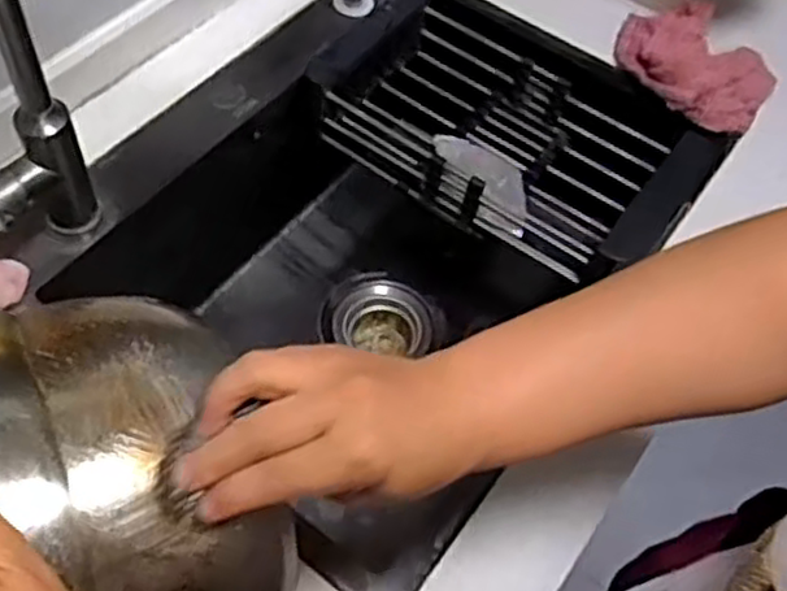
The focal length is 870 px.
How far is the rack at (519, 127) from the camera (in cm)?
91.4
